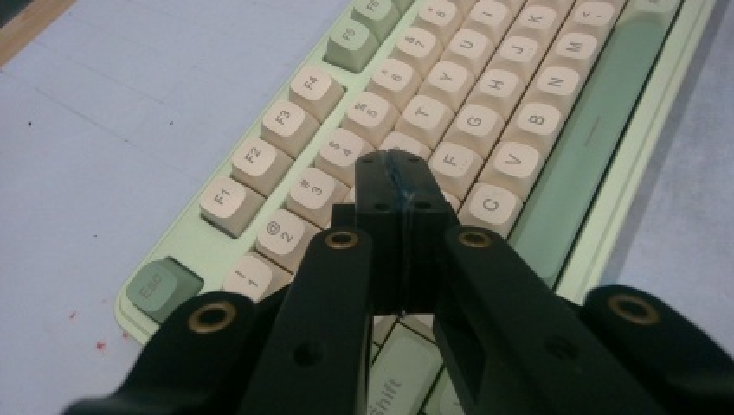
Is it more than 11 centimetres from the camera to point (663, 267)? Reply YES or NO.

YES

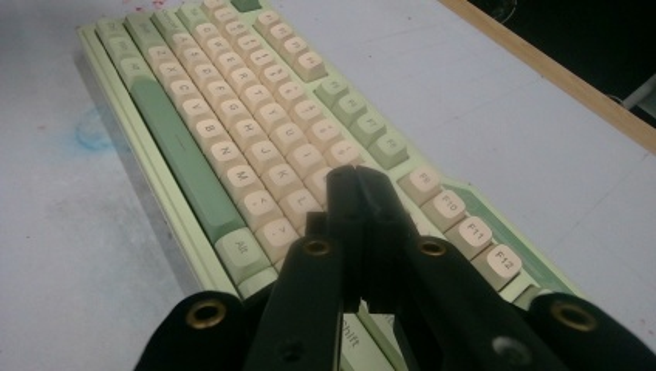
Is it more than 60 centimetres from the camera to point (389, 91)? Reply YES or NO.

NO

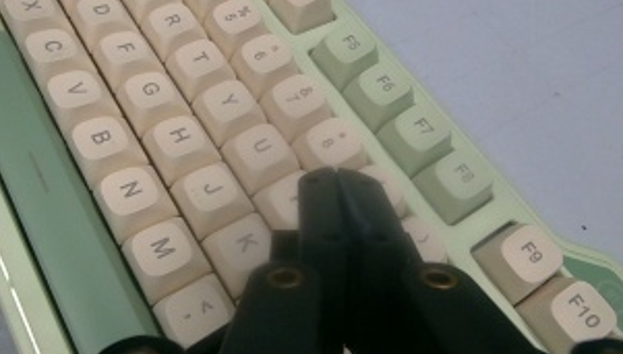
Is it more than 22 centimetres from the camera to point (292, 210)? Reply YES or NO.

NO

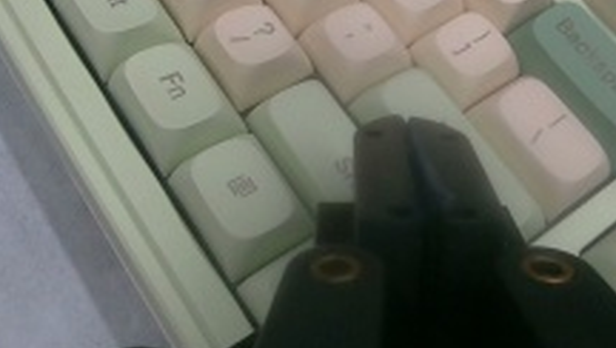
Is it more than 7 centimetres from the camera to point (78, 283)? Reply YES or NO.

YES

